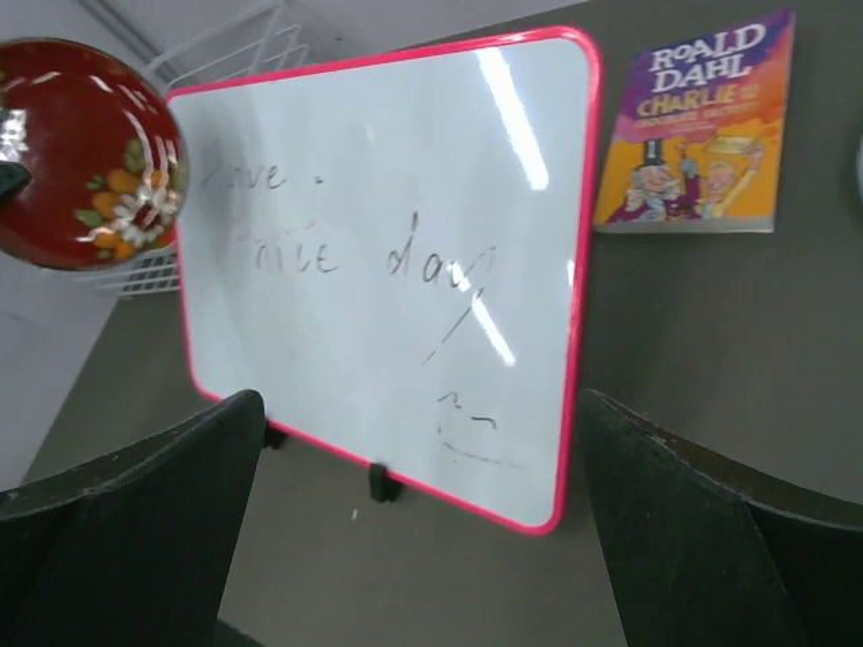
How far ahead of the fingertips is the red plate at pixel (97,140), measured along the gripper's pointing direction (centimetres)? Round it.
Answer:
about 27 centimeters
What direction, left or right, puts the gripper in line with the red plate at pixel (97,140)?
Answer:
left
